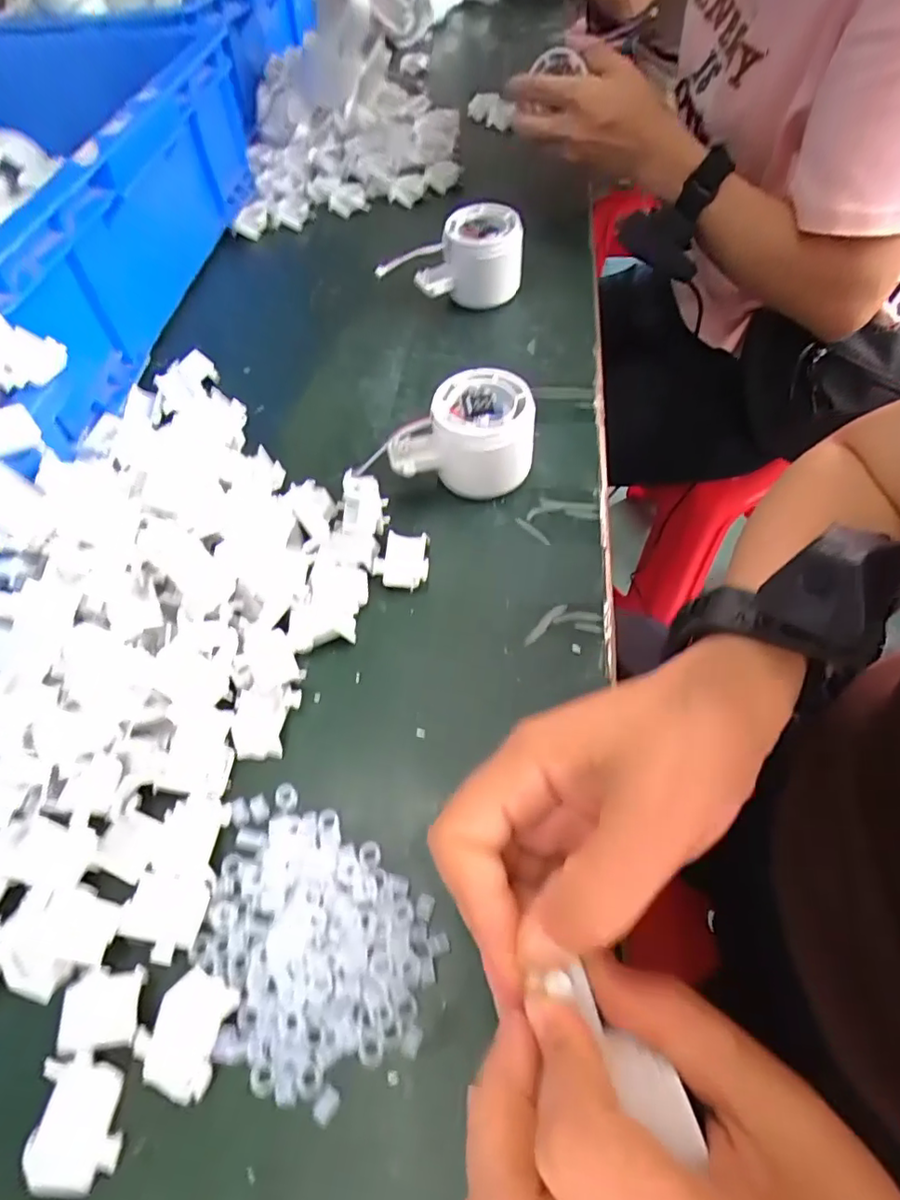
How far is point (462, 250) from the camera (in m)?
0.423
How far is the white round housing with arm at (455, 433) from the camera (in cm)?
34.6
